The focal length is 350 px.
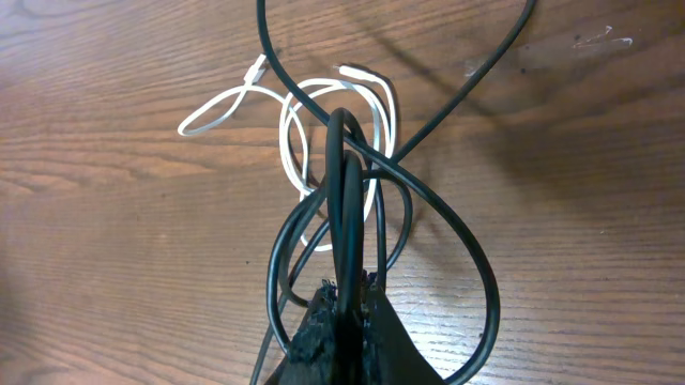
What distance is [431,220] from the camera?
21.3cm

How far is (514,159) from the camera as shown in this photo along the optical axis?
197mm

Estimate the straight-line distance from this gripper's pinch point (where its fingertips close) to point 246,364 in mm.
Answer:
199

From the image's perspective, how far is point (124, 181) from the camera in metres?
0.331

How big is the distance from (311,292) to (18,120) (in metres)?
0.445

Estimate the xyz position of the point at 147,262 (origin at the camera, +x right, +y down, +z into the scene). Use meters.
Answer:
(-0.172, 0.064, 0.309)

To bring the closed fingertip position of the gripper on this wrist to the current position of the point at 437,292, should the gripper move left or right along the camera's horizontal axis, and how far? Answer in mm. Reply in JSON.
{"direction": "right", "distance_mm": 59}

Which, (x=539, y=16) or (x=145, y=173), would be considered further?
(x=145, y=173)

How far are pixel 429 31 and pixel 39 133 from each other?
448 millimetres

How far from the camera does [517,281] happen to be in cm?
19.1

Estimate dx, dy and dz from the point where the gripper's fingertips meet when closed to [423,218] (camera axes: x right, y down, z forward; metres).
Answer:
(0.052, -0.018, 0.120)

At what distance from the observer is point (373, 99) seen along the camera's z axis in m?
0.234

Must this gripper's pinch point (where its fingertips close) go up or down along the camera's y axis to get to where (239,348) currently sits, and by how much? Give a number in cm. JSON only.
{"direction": "down", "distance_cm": 8.4}

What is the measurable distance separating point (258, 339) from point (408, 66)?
0.720 ft

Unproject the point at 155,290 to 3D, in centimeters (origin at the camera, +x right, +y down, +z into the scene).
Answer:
(-16.0, 8.7, 30.1)

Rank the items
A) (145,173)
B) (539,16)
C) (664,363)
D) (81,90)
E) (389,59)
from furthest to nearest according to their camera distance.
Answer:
(81,90), (145,173), (389,59), (539,16), (664,363)

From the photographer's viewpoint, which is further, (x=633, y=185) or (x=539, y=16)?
(x=539, y=16)

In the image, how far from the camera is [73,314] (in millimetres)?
344

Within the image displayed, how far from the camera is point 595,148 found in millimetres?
182

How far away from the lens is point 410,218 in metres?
0.216

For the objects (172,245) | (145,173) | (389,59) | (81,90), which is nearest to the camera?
(389,59)

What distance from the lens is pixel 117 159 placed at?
33.9cm

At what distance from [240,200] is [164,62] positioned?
0.538 feet

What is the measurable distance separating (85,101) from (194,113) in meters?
0.165

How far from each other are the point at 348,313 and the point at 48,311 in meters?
0.429

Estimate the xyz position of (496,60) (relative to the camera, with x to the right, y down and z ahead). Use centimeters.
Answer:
(9.3, -7.7, 20.5)

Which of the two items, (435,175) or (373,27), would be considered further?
(373,27)
